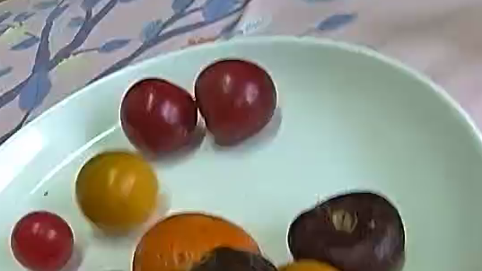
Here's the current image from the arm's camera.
To crop the orange fruit at (167, 252) out of the photo while keeping the red tomato at (157, 110), which edge should you trim from: top or bottom?
Options: bottom | top
bottom
If depth is the z coordinate along the optical axis, pointing away from the lens, is the depth of the red tomato at (157, 110) higher than that of the orange fruit at (167, 252)?
Options: yes | no
yes
If this photo were flipped left to right, which half would the part of the white plate at (356, 122) appear in, left or right?
Options: left | right
left
